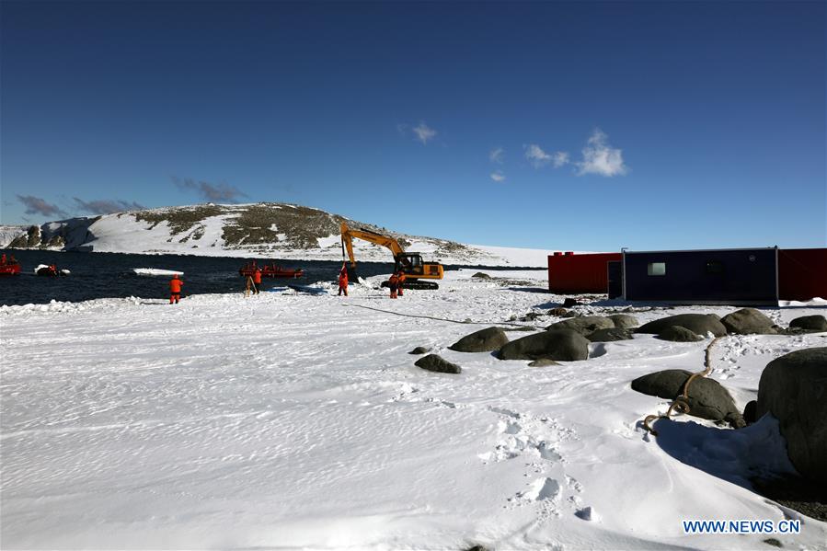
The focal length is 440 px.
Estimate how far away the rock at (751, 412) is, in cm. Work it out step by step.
Edge pixels: (750, 400), (750, 424)
Physical size ≈ 29.9 cm
Size in the image = 424 - 400 = 24 px
Depth = focal length × physical size / size in the image = 440 × 29.9 / 24 = 548.2 cm
